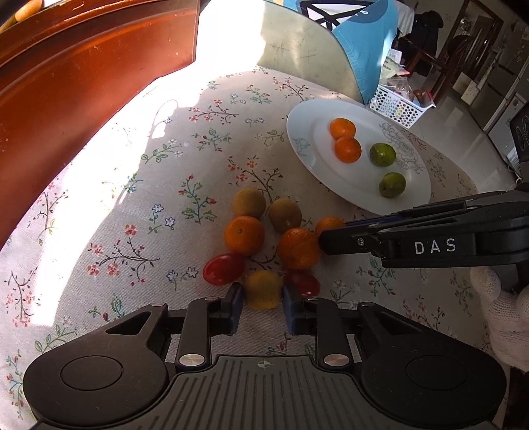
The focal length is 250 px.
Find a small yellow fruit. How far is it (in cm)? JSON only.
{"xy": [262, 288], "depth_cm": 14.6}
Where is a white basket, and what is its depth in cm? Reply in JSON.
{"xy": [396, 106], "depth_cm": 101.8}
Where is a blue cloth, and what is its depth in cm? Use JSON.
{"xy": [360, 39], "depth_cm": 26.9}
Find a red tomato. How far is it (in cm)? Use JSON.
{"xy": [223, 269], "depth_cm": 16.0}
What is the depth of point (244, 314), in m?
0.16
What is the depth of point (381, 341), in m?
0.06
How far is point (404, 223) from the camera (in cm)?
11.9
